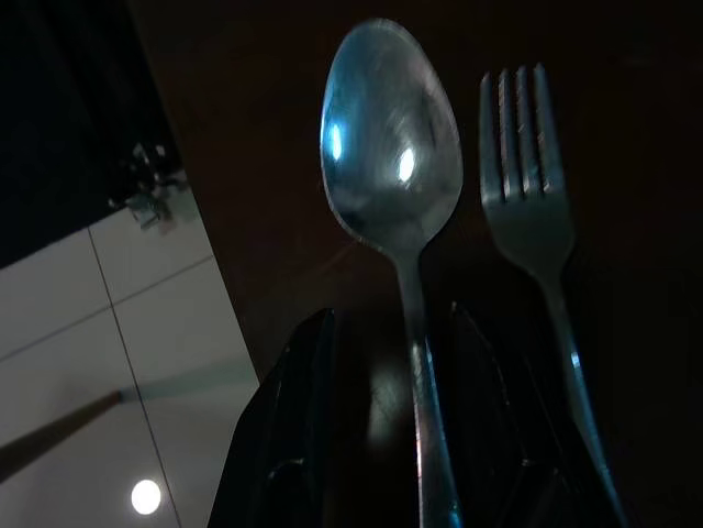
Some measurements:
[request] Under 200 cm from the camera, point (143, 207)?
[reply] Yep.
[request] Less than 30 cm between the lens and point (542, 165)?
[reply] Yep.
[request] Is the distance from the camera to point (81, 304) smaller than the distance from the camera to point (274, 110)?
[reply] Nope.
